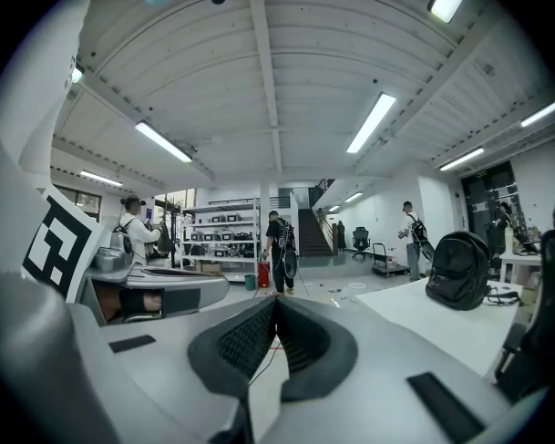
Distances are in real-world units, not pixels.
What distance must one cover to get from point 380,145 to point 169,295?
3.278 m

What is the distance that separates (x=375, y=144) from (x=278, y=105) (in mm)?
2054

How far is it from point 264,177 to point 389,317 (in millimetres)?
3564

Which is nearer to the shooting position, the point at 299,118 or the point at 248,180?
the point at 299,118

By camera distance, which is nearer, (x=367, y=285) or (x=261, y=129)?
(x=261, y=129)

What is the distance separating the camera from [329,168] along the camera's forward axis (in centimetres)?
342.3

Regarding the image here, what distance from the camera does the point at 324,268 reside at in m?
3.310

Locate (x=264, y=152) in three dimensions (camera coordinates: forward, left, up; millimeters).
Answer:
(2823, 276, 1505)

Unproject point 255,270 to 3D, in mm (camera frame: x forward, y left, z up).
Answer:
(2772, 462, -1016)

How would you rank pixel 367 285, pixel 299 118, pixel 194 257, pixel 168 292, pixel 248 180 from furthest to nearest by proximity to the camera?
pixel 248 180, pixel 194 257, pixel 367 285, pixel 299 118, pixel 168 292

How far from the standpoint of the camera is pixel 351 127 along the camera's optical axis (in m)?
1.947

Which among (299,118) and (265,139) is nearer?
(299,118)

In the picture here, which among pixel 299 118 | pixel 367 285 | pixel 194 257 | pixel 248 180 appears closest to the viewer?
pixel 299 118

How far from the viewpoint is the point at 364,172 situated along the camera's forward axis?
3381 mm

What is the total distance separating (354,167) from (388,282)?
2.932 m

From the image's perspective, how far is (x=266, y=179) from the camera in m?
3.484

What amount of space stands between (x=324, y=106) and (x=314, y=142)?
0.867 m

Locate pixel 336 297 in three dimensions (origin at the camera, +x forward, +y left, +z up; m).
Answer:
(2.058, -1.020, -1.290)

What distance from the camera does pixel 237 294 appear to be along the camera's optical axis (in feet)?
7.802

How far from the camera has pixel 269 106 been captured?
57.04 inches

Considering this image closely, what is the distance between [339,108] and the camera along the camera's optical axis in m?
1.591

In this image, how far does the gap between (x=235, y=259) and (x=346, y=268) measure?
110.55 inches

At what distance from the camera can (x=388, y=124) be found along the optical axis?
1.693 metres
